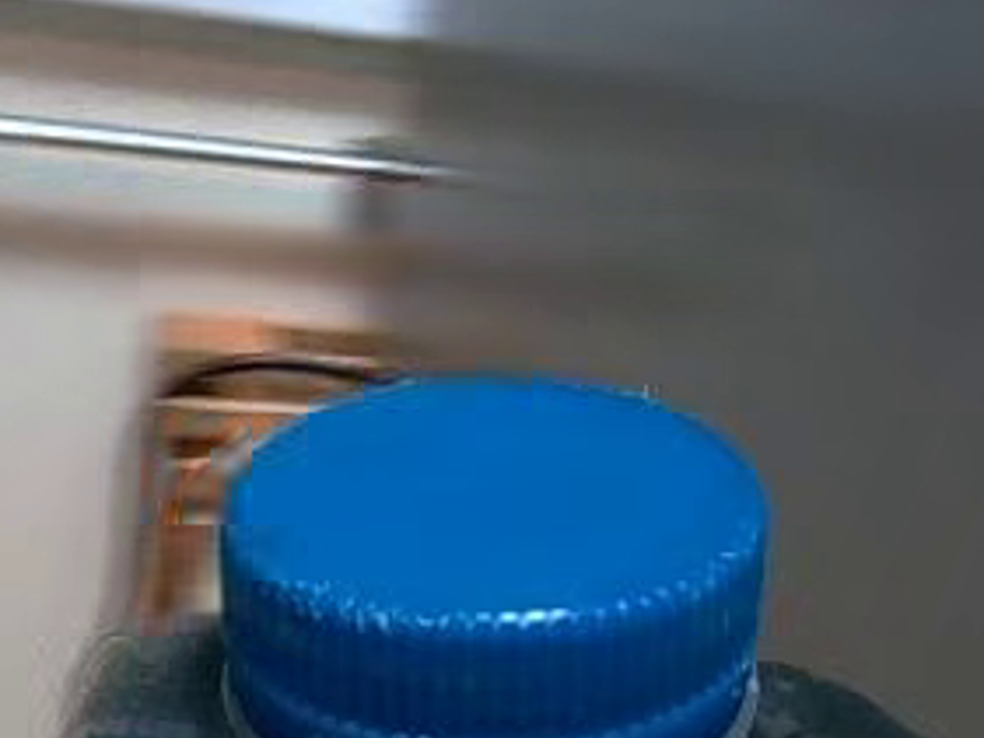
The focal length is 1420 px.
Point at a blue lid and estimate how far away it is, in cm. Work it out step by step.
Pixel: (492, 582)
Opposite edges: (226, 586), (757, 613)
Size in the image = sqrt((757 - 226)**2 + (613 - 586)**2) = 532 px
True size ~ 2.8 cm
Depth = focal length * true size / size in the image = 1420 * 2.8 / 532 = 7.5 cm
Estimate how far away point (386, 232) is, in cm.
57.8
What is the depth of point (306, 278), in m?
0.629
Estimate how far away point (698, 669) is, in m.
0.070
